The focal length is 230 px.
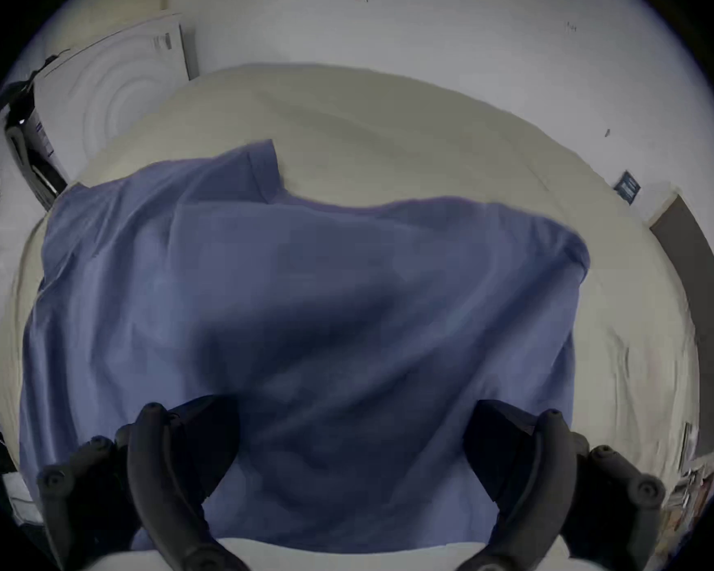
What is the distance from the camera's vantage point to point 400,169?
16.4 centimetres

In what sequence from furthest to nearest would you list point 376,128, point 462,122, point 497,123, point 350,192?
point 497,123 → point 462,122 → point 376,128 → point 350,192

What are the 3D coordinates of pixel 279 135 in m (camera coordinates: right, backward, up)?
(-0.070, -0.176, 0.139)

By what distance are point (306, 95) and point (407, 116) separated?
139mm

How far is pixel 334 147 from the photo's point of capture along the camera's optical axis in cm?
17.1

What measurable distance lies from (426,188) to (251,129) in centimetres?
17.8

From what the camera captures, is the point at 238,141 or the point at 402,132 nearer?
the point at 238,141

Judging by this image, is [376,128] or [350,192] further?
[376,128]

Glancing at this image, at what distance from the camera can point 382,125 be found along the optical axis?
203 mm

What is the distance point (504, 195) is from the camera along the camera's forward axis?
6.83 inches

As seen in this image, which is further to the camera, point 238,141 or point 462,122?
point 462,122

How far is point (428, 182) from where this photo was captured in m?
0.161

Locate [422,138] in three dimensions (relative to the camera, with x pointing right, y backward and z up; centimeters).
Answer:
(6.6, -20.0, 15.1)

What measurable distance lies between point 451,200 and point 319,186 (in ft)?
0.316

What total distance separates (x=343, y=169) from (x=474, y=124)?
0.272 m

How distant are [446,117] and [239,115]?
27.0 cm

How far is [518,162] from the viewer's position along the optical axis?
22.7 centimetres

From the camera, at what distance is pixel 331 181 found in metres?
0.149

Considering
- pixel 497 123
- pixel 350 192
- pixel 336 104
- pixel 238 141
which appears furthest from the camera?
pixel 497 123

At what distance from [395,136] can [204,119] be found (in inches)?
9.27

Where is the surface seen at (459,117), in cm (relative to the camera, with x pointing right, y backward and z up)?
(15.6, -27.2, 26.0)

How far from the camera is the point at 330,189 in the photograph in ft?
0.479

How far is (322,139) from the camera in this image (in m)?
0.175
